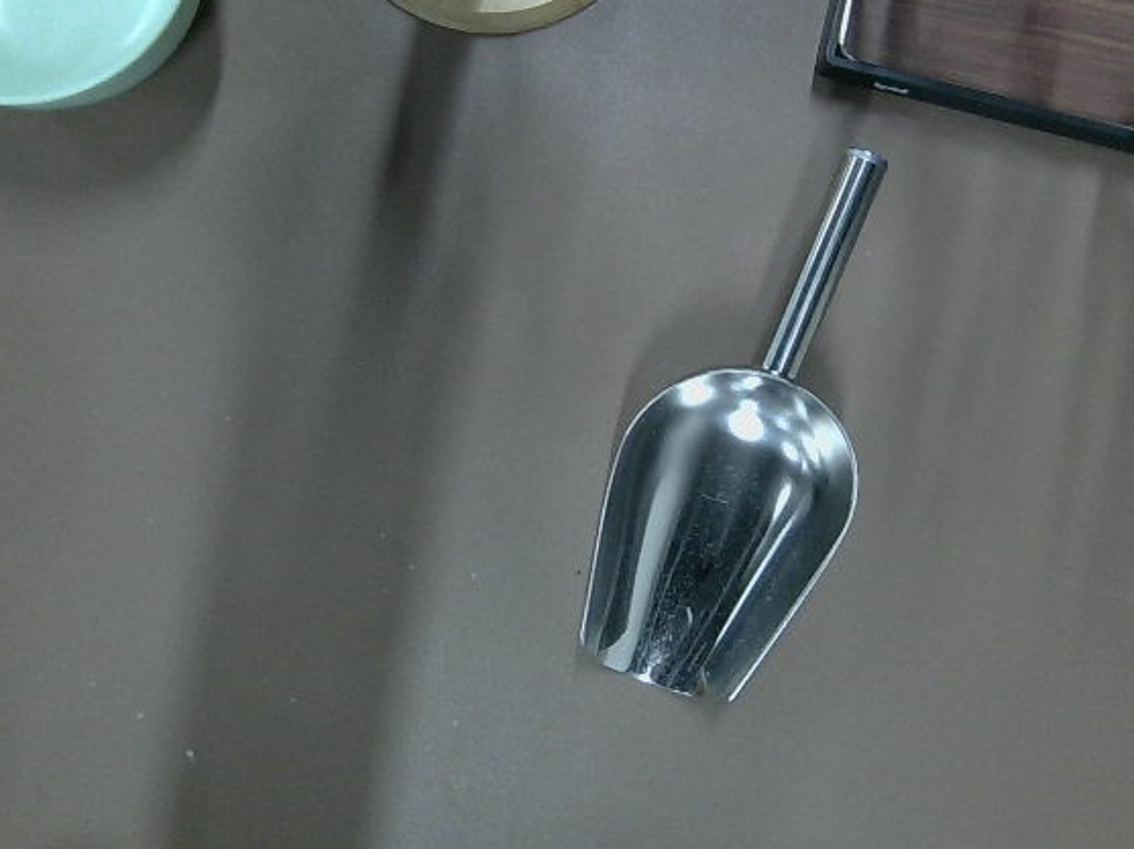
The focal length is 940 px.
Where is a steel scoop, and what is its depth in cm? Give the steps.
Pixel: (723, 526)
Opposite edges: (686, 379), (858, 479)
Apparent span = sqrt((858 - 686)**2 + (479 - 379)**2) = 199 px
True span ~ 7.9 cm
Depth = focal length * true span / apparent span = 940 * 7.9 / 199 = 37.3 cm
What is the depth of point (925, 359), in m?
0.421
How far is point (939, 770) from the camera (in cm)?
41.8
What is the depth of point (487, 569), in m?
0.410
